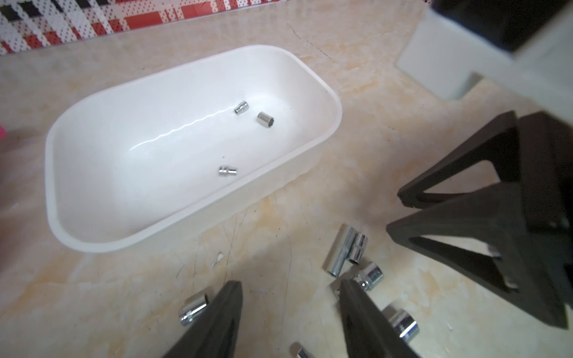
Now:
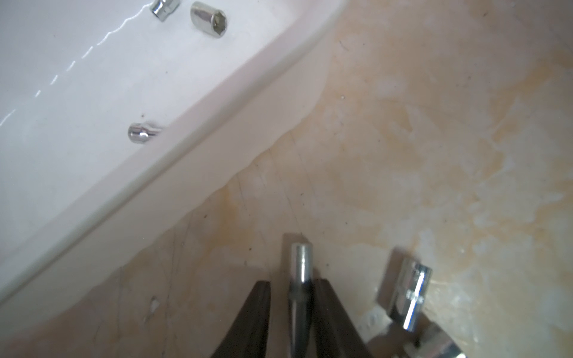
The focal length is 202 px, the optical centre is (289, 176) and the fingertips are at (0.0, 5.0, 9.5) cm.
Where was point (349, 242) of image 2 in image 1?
[330, 228]
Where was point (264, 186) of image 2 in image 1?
[288, 199]
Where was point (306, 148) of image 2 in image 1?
[310, 184]
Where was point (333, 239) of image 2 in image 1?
[322, 226]
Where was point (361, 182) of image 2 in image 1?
[336, 201]
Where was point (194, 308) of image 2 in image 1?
[244, 258]
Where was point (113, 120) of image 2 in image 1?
[204, 157]
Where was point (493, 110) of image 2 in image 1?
[393, 178]
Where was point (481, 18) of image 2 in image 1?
[387, 141]
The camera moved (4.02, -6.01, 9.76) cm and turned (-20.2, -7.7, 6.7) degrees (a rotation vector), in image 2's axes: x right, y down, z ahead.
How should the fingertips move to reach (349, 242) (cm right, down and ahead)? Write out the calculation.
Same point in image 1: (330, 228)
Lens distortion: small
Corrected for the turn = (330, 228) rotated by (20.2, 7.7, -6.7) degrees = (360, 149)
Parallax in y = 149 - 242 = -93 px
Pixels from centre = 149 - 176 = -27 px
Depth = (focal length * move down - pixels from centre * move ahead) / parallax = (202 * (-6.01) - (-27) * 9.76) / (-93) = (-1214.02 - (-263.52)) / (-93) = -950.5 / (-93) = 10.2 cm
Right of the camera ≈ 3.1 cm
Down from the camera ≈ 3.1 cm
Offset = (right, down, depth) - fingertips = (3.1, 3.1, 10.2) - (0.0, 5.0, 9.5) = (3.1, -1.9, 0.7) cm
Would closing now pinch that exact spot? maybe
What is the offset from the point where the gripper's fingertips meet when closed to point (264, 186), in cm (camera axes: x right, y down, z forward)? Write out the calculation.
Same point in image 1: (288, 199)
Lens distortion: small
Corrected for the turn = (288, 199) rotated by (20.2, 7.7, -6.7) degrees = (314, 125)
Parallax in y = 125 - 186 = -61 px
Pixels from centre = 125 - 176 = -51 px
Depth = (focal length * move down - pixels from centre * move ahead) / parallax = (202 * (-6.01) - (-51) * 9.76) / (-61) = (-1214.02 - (-497.76)) / (-61) = -716.26 / (-61) = 11.7 cm
Right of the camera = (x - centre x) * depth / focal length = (264 - 289) * 11.7 / 202 = -1.4 cm
Down from the camera = (y - centre y) * depth / focal length = (186 - 176) * 11.7 / 202 = 0.6 cm
Offset = (right, down, depth) - fingertips = (-1.4, 0.6, 11.7) - (0.0, 5.0, 9.5) = (-1.4, -4.4, 2.2) cm
Would closing now pinch that exact spot? no
